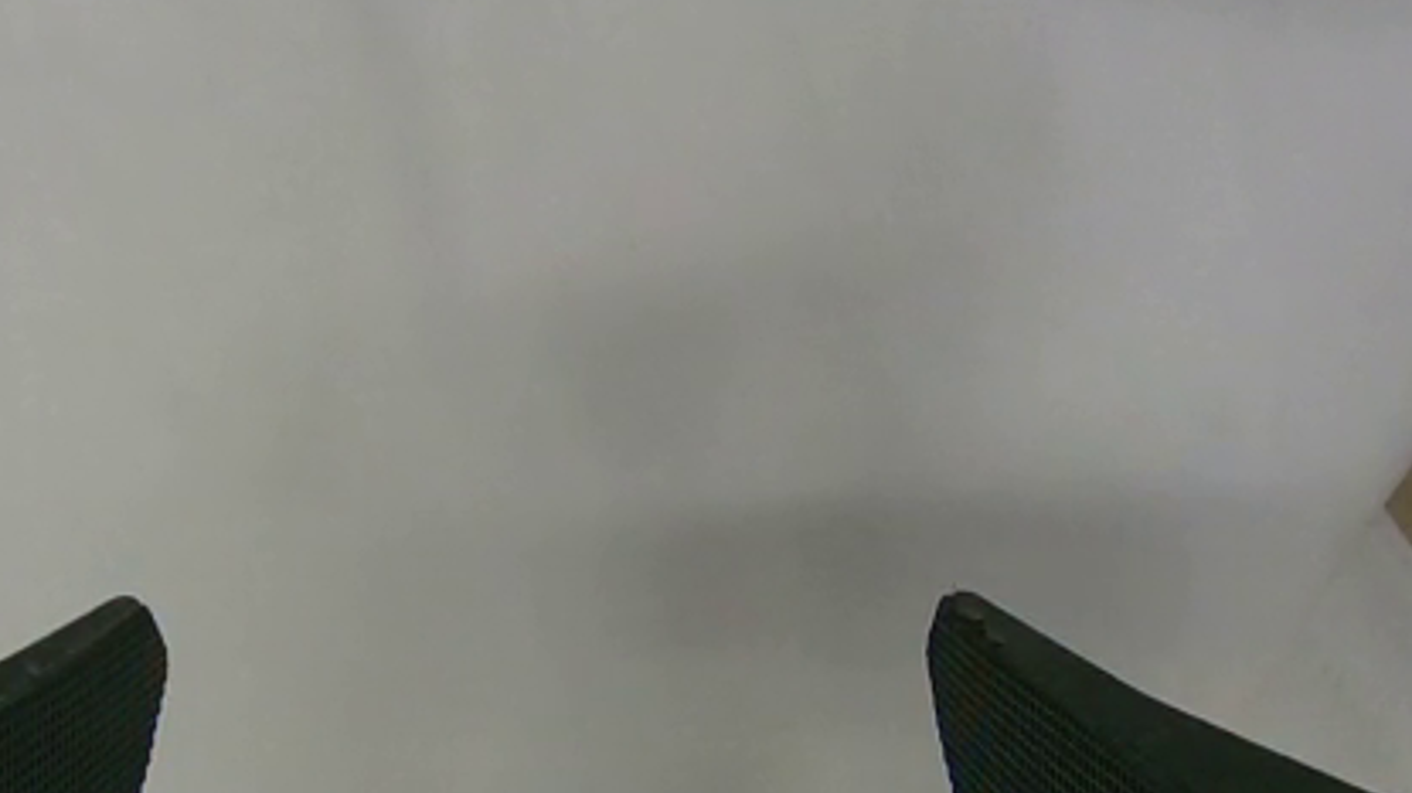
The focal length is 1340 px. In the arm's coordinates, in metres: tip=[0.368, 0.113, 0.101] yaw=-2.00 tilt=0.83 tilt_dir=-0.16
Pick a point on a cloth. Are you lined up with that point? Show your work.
Cloth: at (549, 171)
Where the gripper would land if lowered straight down: (695, 524)
Gap right in the picture ~ -0.026 m
Gap up in the picture ~ 0.061 m
Picture right, in the arm's axes = (cos(yaw), sin(yaw)) = (cos(-2.00), sin(-2.00)) = (-0.416, -0.909)
Picture up, in the arm's axes = (-sin(yaw), cos(yaw)) = (0.909, -0.416)
Move = gap right * picture right + gap up * picture up = -0.026 * (-0.416, -0.909) + 0.061 * (0.909, -0.416) = (0.066, -0.002) m
Target = tip + move = (0.368, 0.113) + (0.066, -0.002) = (0.434, 0.111) m
Length of the move = sqrt(0.066**2 + (-0.002)**2) = 0.066 m
Lined up (within 0.02 m)? 0.066 >= 0.02, so no
